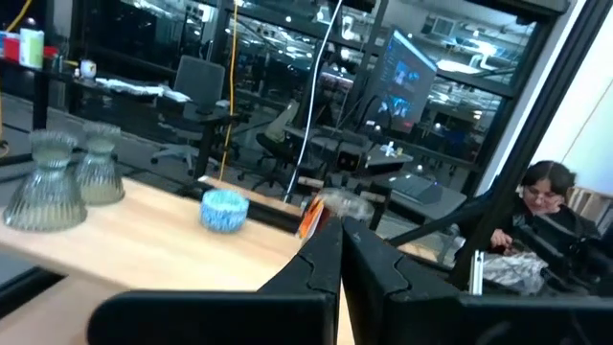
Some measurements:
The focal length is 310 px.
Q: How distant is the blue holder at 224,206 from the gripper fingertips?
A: 32.1 cm away.
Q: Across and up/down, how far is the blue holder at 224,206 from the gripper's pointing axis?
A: Move the gripper 12.2 cm left and 12.1 cm down.
